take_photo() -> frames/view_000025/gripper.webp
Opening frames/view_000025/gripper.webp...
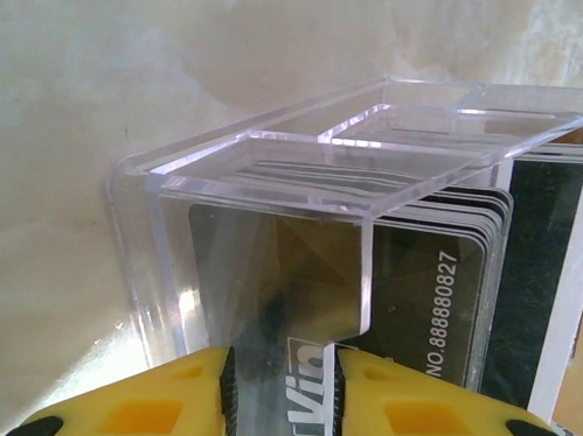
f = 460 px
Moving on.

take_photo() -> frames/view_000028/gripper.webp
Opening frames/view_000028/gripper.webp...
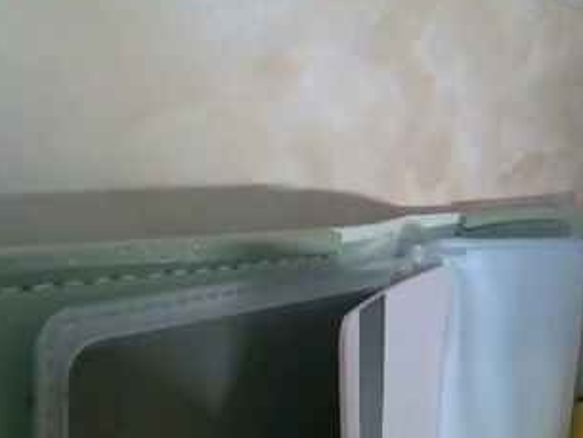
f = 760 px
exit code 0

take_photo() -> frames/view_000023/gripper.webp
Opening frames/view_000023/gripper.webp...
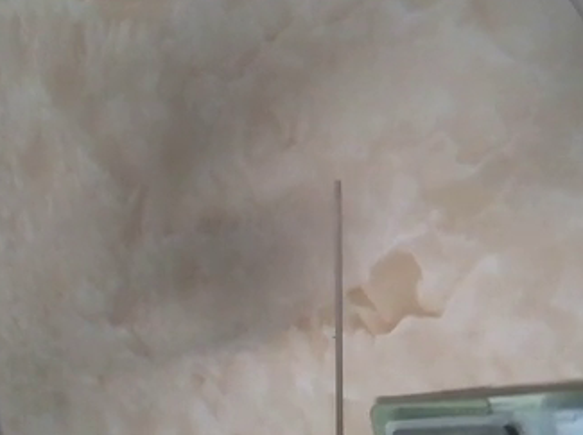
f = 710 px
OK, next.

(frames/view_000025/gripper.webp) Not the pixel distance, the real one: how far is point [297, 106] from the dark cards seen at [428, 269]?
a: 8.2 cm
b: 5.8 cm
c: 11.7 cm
b
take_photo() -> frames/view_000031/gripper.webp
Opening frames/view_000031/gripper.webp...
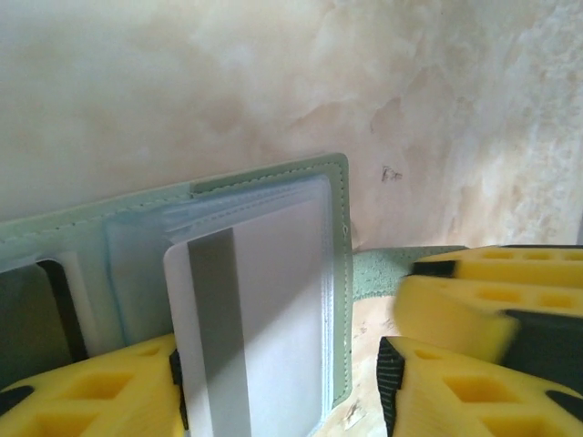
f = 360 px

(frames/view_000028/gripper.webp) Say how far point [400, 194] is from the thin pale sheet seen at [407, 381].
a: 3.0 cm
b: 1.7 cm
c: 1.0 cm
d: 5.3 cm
a
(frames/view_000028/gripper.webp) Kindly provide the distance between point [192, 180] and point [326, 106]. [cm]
2.6 cm
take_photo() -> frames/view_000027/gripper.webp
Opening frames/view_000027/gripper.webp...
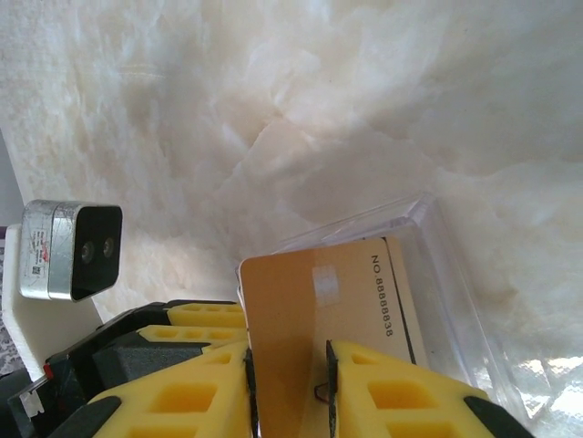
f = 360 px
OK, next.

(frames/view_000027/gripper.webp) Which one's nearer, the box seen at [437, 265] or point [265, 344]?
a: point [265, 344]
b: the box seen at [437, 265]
a
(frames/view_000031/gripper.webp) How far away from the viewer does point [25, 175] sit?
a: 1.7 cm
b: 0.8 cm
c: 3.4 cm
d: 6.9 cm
d
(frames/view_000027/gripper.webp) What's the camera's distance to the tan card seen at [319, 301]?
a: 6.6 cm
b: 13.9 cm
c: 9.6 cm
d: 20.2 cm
c
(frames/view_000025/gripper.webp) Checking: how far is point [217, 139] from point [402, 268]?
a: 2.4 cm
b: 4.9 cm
b
